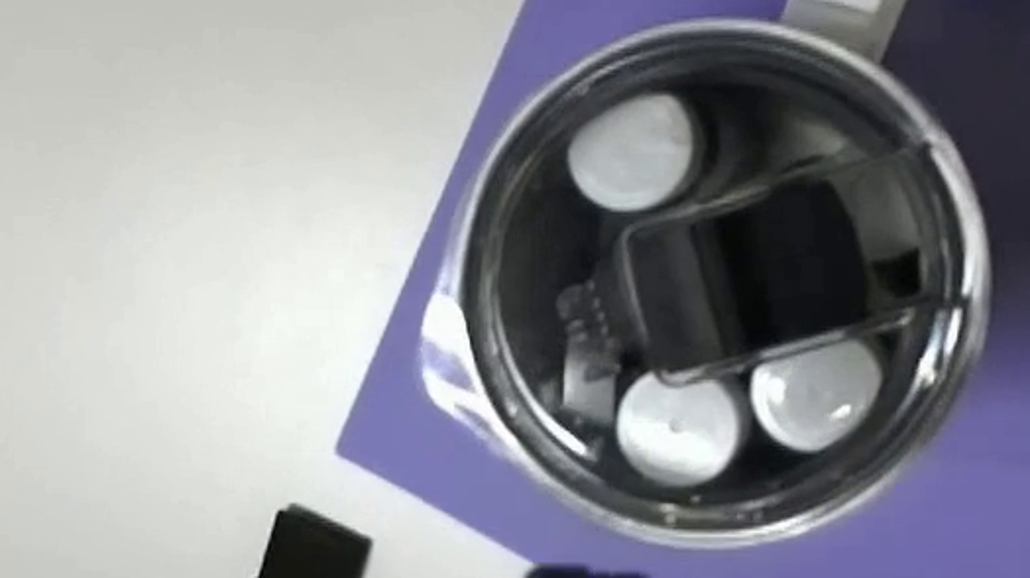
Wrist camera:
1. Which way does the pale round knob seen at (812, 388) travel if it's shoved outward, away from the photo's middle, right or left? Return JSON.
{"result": "right"}
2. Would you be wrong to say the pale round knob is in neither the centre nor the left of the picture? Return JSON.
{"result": "no"}
